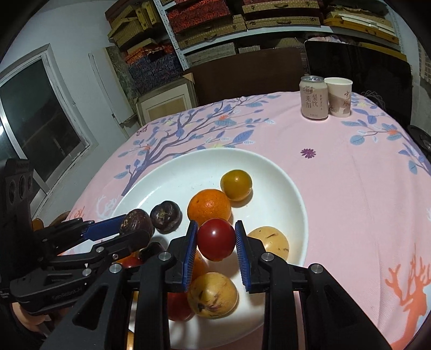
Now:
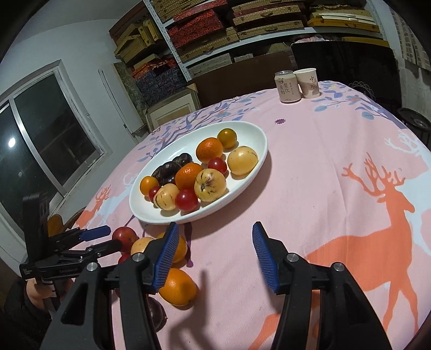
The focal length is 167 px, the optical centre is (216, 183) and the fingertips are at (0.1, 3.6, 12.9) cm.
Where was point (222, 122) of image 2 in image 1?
[228, 148]
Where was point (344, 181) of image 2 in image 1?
[386, 292]
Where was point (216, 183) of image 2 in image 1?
[223, 309]
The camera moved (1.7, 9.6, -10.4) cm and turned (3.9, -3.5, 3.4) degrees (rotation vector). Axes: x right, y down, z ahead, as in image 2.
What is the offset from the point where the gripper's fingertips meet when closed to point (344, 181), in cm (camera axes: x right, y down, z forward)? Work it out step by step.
Match in image 1: (386, 292)
Lens distortion: too large to triangulate
Estimated depth ≈ 15.2 cm
Right of the camera ≈ 14.9 cm
Down from the camera ≈ -0.3 cm
Offset = (right, down, depth) - fingertips = (14.9, -0.3, 15.2) - (0.1, 3.6, 12.9) = (14.8, -3.9, 2.3) cm
Between the fingers? no
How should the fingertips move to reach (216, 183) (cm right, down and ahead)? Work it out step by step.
Match in image 1: (223, 309)
Lens distortion: too large to triangulate
Estimated depth ≈ 19.4 cm
Right of the camera = (x - centre x) · depth / focal length = (216 - 216) · 19.4 / 167 = 0.0 cm
Down from the camera = (y - centre y) · depth / focal length = (183 - 183) · 19.4 / 167 = 0.0 cm
Offset = (right, down, depth) - fingertips = (0.0, 0.0, 19.4) - (0.1, 3.6, 12.9) = (-0.1, -3.6, 6.5) cm
Between the fingers? no
